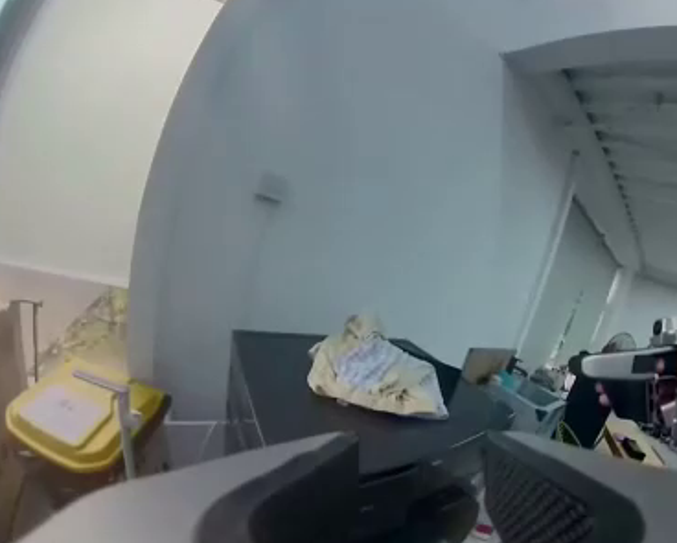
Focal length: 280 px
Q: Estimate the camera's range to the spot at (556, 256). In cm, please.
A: Roughly 219.2 cm.
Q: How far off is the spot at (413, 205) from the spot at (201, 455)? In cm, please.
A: Estimated: 122.7 cm.
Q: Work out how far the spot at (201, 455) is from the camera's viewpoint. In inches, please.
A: Its depth is about 31.3 in.
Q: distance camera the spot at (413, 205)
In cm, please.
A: About 115.7 cm.
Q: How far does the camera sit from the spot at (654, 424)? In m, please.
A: About 0.145 m from the camera.
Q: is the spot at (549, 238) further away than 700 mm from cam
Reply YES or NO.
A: YES
